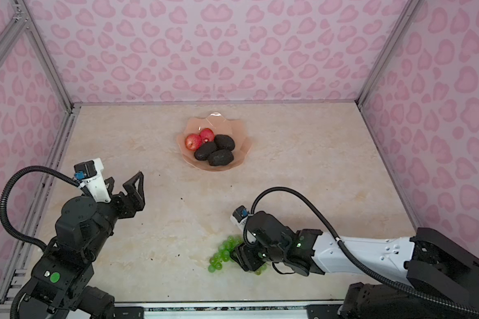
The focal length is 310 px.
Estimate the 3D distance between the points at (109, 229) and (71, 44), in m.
0.731
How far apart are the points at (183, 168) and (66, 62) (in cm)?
57.5
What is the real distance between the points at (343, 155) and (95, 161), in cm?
84.3
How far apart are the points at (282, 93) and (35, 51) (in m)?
0.927
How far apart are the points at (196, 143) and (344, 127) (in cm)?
57.7
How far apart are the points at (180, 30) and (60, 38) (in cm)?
40.8
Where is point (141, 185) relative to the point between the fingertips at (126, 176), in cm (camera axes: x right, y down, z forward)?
4.1, 1.4, -3.6
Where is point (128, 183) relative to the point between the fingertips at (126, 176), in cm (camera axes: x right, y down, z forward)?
2.6, -0.1, -9.2
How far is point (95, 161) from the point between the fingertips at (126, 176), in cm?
11.8
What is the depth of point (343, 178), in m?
1.014
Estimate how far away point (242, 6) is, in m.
0.970
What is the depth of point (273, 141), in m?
1.113
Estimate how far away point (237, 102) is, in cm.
124.8
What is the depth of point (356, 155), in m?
1.074
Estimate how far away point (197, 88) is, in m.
1.219
